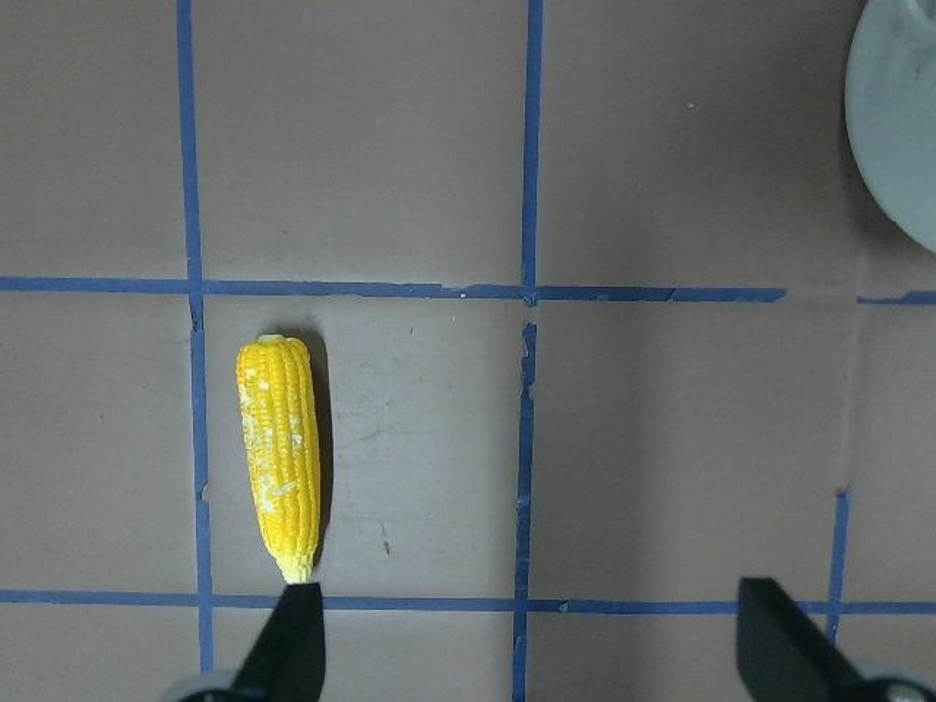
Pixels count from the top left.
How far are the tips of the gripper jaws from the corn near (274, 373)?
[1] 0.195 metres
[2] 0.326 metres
[2] 0.326 metres
